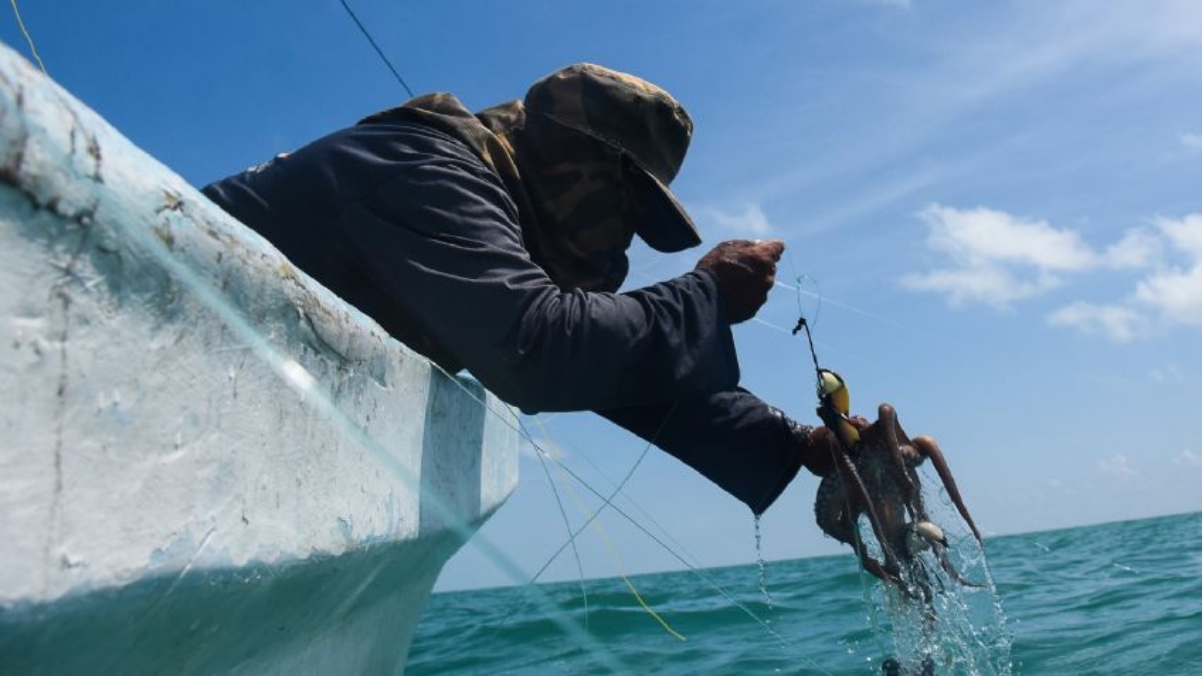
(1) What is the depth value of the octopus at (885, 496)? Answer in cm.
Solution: 193.1 cm
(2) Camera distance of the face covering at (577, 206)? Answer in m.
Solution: 1.769 m
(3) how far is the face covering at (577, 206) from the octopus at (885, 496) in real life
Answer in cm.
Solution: 68.4 cm
